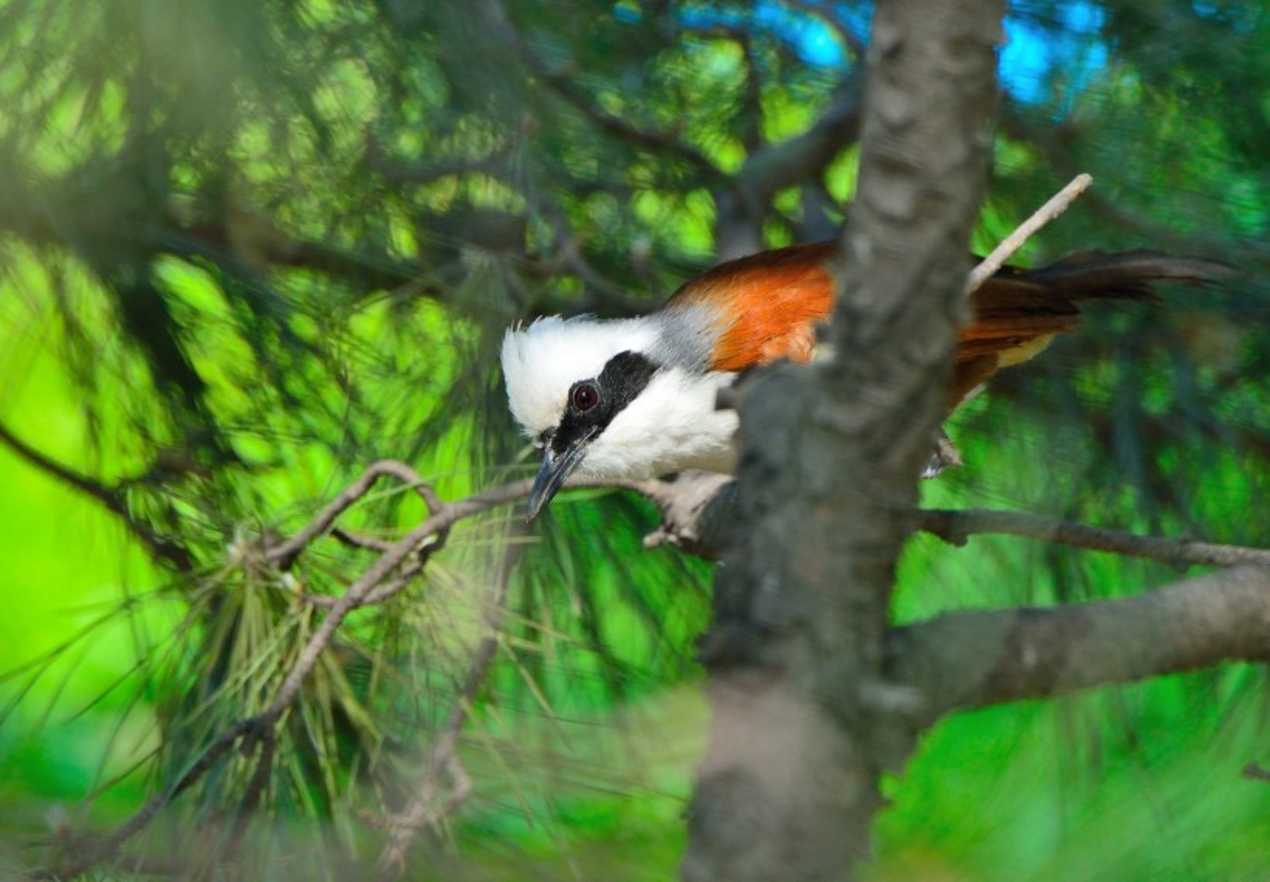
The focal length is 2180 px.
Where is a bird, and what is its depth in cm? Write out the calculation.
Position in the image: (748, 327)
Endpoints: (513, 408), (1219, 265)
Span in the image = sqrt((1219 - 513)^2 + (408 - 265)^2) = 720 px
Actual span ≈ 26.3 cm
Depth = focal length * actual span / span in the image = 2180 * 26.3 / 720 = 79.6 cm
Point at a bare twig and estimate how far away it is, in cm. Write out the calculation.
Position in the image: (307, 654)
Endpoints: (65, 878), (511, 482)
Span in the image = sqrt((511 - 65)^2 + (878 - 482)^2) = 596 px
Actual span ≈ 17.3 cm
Depth = focal length * actual span / span in the image = 2180 * 17.3 / 596 = 63.3 cm
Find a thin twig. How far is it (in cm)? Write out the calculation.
Position in the image: (448, 740)
Endpoints: (392, 876), (522, 526)
Span in the image = sqrt((522 - 392)^2 + (876 - 526)^2) = 373 px
Actual span ≈ 10.5 cm
Depth = focal length * actual span / span in the image = 2180 * 10.5 / 373 = 61.4 cm
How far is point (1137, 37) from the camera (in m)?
0.720
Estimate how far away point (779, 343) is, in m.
0.801
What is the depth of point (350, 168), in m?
0.750
